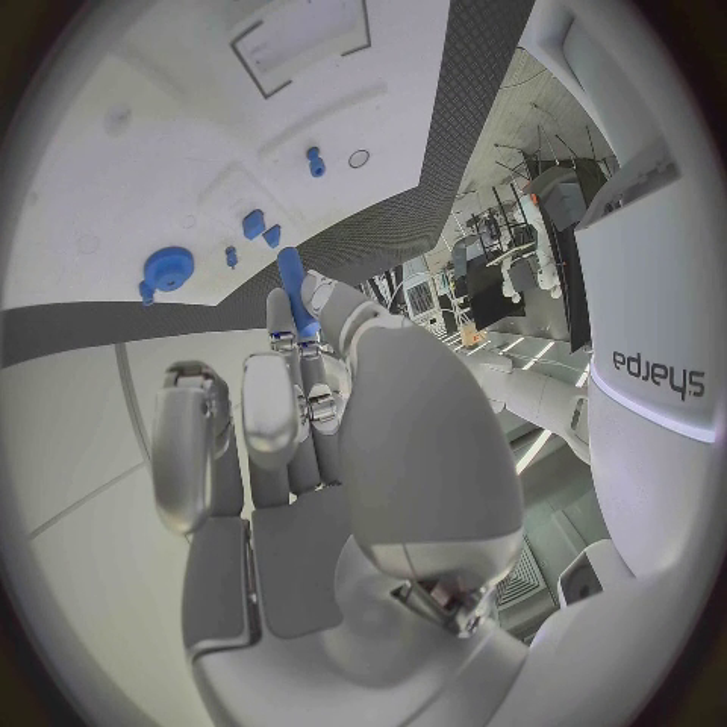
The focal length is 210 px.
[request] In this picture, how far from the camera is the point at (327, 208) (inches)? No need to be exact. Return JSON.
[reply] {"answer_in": 9}
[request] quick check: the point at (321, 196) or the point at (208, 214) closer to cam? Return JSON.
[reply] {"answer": "point at (208, 214)"}
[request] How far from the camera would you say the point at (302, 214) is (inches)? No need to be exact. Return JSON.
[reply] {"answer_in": 9}
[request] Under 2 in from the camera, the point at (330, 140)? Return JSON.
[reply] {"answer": false}
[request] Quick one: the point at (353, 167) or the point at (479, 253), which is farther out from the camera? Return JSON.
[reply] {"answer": "point at (479, 253)"}
